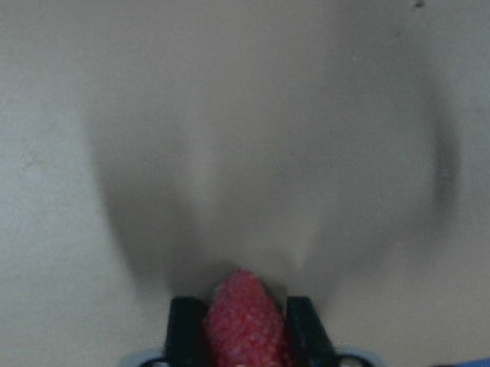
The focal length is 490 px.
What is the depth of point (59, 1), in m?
0.121
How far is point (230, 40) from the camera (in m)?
0.128
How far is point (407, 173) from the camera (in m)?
0.146
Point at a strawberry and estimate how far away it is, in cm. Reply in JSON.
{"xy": [245, 328], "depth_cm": 13.5}
